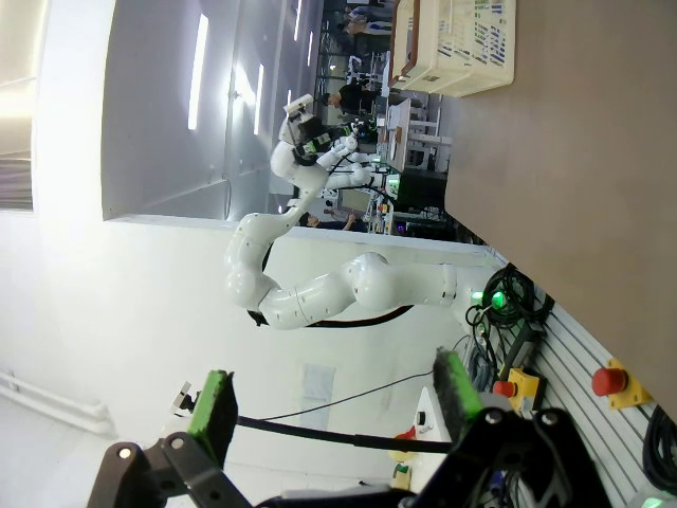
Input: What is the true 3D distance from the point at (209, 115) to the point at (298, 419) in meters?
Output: 2.63
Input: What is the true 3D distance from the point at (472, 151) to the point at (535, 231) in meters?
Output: 0.39
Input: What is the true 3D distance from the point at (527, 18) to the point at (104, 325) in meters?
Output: 2.51
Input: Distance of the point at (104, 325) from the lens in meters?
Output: 2.04
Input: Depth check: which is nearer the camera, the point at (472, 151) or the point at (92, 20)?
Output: point at (472, 151)
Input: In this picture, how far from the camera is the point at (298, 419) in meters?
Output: 2.26
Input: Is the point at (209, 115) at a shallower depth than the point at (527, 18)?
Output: no
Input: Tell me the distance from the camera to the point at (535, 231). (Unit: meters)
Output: 0.55
